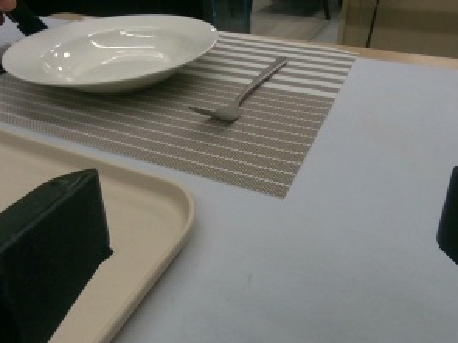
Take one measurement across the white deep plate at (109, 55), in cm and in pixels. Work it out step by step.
Actual size ≈ 19.4 cm
Edge pixels: (4, 64), (212, 45)
Apparent size = √((212 − 4)² + (64 − 45)²) = 209 px
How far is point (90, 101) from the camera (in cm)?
32.6
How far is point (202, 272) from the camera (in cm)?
17.6
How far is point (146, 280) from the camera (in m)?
0.158
